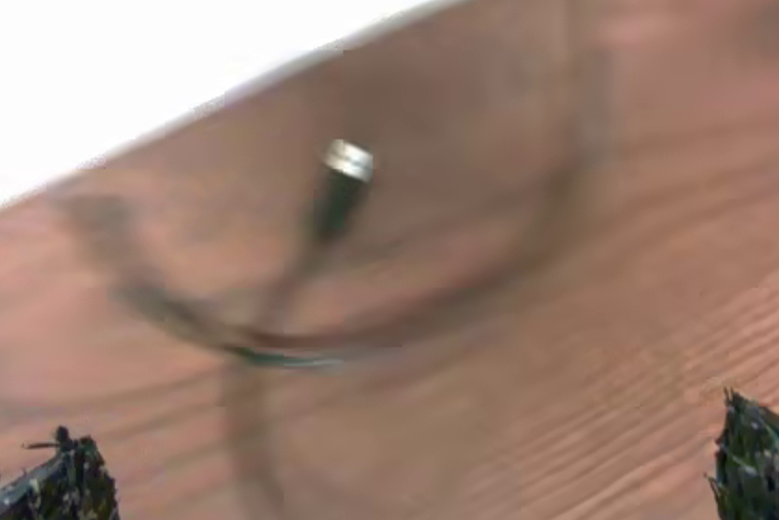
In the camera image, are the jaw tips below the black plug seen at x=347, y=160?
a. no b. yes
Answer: b
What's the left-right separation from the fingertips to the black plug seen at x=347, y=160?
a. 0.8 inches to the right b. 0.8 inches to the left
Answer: b
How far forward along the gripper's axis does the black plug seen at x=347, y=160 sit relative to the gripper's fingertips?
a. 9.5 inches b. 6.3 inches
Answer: b
